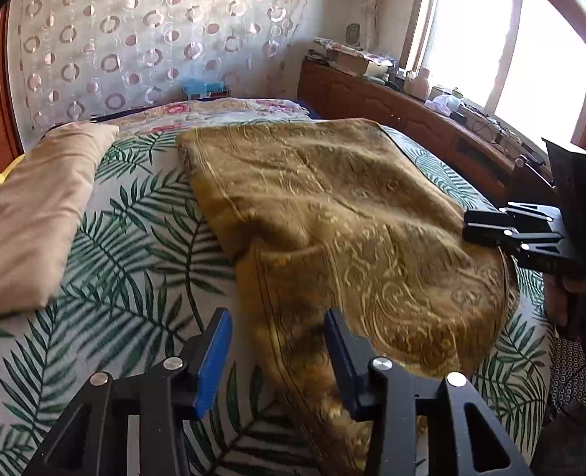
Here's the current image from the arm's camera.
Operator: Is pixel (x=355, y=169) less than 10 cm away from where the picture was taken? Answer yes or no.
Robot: no
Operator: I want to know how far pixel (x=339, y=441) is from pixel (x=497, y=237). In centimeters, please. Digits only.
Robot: 23.0
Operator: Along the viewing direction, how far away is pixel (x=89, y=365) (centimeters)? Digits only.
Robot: 9.5
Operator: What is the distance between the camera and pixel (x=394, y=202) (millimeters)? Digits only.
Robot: 238
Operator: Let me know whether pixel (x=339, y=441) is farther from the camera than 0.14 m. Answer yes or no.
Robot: no
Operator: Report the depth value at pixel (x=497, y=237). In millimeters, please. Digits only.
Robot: 194
